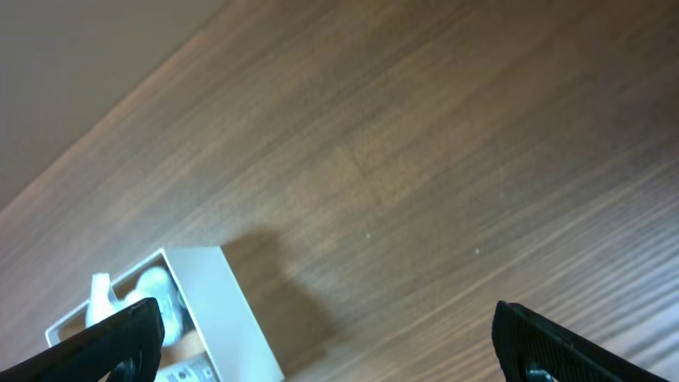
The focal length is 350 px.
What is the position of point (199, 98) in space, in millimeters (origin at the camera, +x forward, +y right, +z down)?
(500, -199, -133)

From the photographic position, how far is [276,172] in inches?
17.70

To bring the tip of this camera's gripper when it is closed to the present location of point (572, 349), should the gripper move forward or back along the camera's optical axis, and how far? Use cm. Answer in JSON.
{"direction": "back", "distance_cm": 2.9}

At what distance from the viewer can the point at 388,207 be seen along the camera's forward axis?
1.327 ft

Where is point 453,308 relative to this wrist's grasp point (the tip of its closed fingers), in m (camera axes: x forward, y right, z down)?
(0.276, 0.127, 0.093)

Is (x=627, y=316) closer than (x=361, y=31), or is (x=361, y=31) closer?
(x=627, y=316)

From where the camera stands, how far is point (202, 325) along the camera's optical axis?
1.124ft

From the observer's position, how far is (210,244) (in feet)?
1.512

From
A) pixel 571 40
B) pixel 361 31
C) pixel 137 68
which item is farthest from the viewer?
pixel 137 68

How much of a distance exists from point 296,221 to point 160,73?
0.323 m

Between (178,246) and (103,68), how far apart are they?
0.897 ft

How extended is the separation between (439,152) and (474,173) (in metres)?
0.045

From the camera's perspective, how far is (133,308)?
0.268 ft

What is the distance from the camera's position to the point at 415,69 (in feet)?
1.375

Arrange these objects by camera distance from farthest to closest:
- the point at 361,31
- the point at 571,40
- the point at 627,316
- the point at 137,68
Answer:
the point at 137,68 > the point at 361,31 > the point at 571,40 > the point at 627,316

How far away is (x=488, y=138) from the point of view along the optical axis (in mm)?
386

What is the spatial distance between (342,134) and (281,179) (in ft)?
0.320

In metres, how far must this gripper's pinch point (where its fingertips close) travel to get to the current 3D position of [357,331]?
0.327

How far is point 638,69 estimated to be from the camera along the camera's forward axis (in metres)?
0.355

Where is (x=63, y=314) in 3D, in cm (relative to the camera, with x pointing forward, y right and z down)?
(51.0, -40.9, 18.7)

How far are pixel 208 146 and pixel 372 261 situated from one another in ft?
0.911

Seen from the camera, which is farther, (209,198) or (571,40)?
(209,198)

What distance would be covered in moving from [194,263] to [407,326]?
9.83 inches

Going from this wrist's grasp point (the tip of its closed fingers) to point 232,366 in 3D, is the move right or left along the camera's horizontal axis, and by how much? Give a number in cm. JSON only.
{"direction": "left", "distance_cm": 10.5}

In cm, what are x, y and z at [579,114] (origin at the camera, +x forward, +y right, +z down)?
(36.4, 26.0, -8.1)

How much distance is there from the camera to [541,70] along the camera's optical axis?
38.0cm
